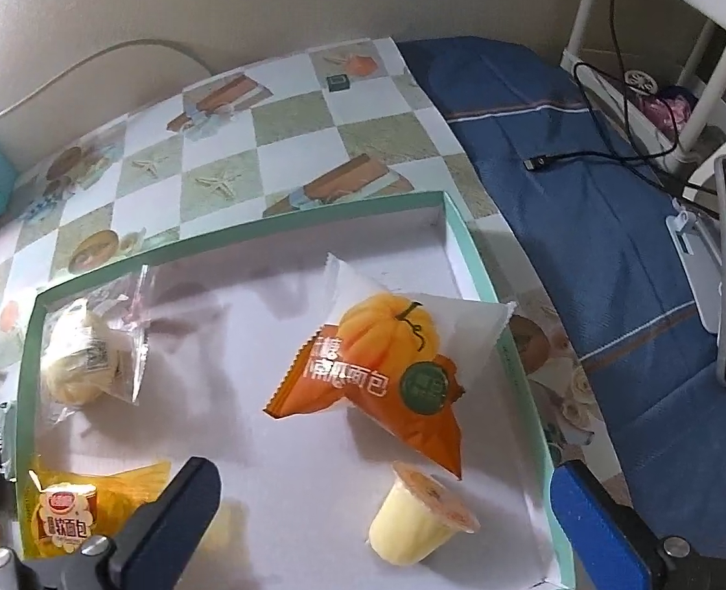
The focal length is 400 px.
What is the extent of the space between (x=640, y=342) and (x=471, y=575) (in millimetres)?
174

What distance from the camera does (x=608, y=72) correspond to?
41.6 cm

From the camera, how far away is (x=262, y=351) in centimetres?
21.3

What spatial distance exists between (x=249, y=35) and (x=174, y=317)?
1.007ft

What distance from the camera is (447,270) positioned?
0.772 ft

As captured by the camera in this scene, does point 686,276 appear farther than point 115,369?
Yes

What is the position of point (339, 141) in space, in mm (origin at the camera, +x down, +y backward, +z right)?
(-120, -294, -19)

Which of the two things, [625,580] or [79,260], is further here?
[79,260]

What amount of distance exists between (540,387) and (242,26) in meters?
0.416

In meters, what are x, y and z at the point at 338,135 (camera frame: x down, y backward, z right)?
(-0.127, -0.298, -0.020)

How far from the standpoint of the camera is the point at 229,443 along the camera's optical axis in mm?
188

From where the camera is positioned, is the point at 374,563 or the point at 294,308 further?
the point at 294,308

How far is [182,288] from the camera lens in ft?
0.770

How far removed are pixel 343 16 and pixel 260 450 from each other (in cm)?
41.3

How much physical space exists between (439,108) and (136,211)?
26.4 cm

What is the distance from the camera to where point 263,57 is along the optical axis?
36.6 cm

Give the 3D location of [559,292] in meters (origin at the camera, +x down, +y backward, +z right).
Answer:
(-0.004, -0.227, 0.122)

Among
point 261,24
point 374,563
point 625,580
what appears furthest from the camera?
point 261,24

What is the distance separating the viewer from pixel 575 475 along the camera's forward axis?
0.085 m

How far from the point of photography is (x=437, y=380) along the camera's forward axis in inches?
5.95

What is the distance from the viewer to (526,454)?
172 mm

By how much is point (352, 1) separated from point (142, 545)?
458 millimetres

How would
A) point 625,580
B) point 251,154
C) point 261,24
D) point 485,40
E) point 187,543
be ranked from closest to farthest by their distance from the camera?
point 625,580 < point 187,543 < point 251,154 < point 261,24 < point 485,40
